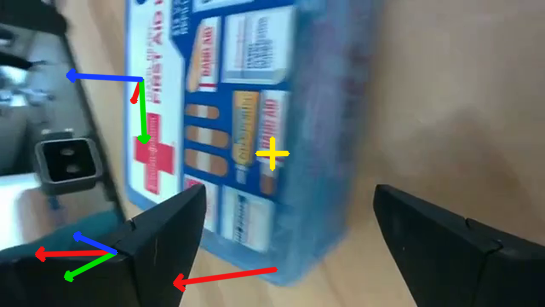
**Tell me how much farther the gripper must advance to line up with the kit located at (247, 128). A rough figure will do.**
0.01 metres

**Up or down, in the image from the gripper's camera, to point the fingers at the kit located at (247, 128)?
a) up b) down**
a

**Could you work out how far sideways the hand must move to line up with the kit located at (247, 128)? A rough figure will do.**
0.02 metres left

